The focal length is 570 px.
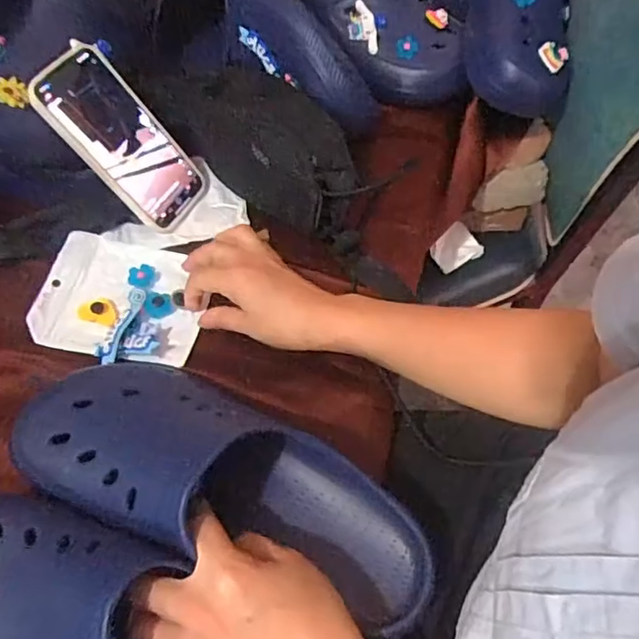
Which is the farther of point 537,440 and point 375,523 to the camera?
point 537,440

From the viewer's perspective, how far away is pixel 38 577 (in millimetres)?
340

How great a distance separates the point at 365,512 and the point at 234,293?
0.195 metres

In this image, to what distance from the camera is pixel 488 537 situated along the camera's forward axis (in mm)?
424

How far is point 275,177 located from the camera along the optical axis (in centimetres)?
53.8

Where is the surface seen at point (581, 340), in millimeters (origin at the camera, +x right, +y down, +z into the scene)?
(189, 15, 411)

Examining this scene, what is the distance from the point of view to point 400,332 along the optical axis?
439 mm

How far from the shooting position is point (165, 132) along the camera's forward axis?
1.830 feet

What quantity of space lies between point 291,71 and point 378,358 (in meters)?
0.324

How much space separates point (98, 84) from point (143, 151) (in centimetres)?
6.6

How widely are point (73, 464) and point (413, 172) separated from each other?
1.368 ft

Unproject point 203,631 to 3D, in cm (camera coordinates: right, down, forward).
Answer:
(-6.4, 17.1, 31.4)

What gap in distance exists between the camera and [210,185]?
58.8cm

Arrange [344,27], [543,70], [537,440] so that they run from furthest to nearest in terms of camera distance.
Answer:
[344,27] > [543,70] > [537,440]

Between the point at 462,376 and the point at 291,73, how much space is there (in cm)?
35.8

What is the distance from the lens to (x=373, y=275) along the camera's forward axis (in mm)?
526

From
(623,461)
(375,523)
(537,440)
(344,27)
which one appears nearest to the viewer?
(623,461)

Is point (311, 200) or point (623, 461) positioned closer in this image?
point (623, 461)

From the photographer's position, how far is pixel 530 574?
258 mm

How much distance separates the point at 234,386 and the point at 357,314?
119 millimetres

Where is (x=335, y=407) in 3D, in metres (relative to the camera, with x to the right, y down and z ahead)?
(0.013, 0.072, 0.467)

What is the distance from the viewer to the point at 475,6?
0.646 m
